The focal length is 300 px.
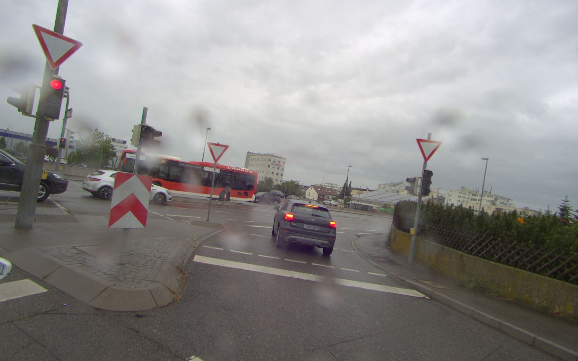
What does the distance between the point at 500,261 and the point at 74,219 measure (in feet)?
35.9

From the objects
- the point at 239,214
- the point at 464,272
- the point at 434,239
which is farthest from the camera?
the point at 239,214

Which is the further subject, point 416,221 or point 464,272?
point 416,221

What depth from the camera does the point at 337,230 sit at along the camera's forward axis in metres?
8.79

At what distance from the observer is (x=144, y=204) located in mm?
4314

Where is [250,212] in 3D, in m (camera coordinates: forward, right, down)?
(20.80, -2.83, 1.61)

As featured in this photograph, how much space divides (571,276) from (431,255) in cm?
392

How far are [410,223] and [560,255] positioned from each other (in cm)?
580

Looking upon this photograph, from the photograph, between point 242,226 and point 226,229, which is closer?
point 226,229

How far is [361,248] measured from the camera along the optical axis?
12.5m

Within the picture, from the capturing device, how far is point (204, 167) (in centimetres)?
2518

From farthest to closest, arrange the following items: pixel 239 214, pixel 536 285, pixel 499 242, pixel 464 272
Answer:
pixel 239 214, pixel 464 272, pixel 499 242, pixel 536 285

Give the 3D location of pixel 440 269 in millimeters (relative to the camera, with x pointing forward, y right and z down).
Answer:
(8791, 4458, 2313)

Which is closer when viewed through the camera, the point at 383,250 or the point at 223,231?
the point at 223,231

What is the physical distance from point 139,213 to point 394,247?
10.8m

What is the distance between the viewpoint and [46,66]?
19.9 ft

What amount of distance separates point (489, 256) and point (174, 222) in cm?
971

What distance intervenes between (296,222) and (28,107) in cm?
653

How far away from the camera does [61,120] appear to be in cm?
633

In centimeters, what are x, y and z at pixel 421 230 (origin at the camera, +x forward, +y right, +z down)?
(1082, 480, 148)

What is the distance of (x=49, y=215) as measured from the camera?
24.6 ft

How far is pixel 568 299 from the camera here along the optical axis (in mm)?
5628

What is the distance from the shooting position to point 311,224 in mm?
8709
